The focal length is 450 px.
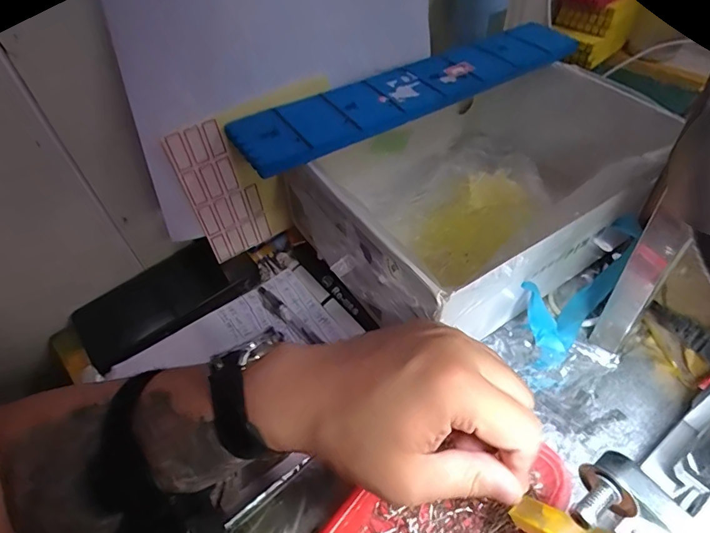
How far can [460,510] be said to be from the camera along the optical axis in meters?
0.288

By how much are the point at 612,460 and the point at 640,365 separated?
20.8 cm

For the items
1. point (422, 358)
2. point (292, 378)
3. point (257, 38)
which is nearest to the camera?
point (422, 358)

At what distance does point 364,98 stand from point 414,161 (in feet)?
0.430

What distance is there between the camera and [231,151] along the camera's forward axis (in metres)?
0.375

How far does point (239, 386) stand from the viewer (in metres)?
0.243

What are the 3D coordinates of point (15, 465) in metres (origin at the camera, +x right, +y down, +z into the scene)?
(-0.203, 0.119, 0.269)

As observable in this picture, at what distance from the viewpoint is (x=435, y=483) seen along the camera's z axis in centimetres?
21.5

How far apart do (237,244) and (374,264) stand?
0.192 metres

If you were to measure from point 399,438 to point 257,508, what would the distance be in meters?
0.153

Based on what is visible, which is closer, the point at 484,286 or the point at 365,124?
the point at 484,286

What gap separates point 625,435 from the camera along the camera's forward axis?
12.61 inches

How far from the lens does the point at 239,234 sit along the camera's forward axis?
0.434m

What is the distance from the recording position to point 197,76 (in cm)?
28.0

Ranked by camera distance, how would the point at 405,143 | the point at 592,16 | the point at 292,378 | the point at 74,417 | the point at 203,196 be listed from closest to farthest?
the point at 292,378 → the point at 74,417 → the point at 203,196 → the point at 405,143 → the point at 592,16

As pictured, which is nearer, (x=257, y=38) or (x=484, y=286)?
(x=484, y=286)

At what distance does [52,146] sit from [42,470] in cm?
20.3

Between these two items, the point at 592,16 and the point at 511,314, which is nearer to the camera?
the point at 511,314

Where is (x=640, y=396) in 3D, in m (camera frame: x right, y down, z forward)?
(0.214, 0.097, 0.337)

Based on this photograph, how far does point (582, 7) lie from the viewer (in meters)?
0.647

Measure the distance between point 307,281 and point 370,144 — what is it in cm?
14.8

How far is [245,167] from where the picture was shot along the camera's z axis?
0.390m

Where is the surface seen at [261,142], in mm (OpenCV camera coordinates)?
(-73, -98, 353)
